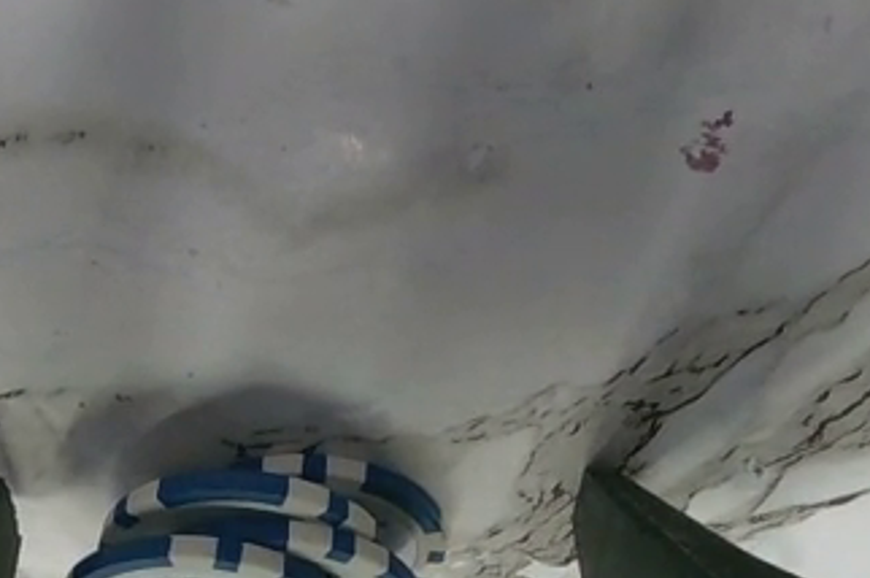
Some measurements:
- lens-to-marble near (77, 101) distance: 10.4 cm
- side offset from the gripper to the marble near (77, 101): 2.0 cm left
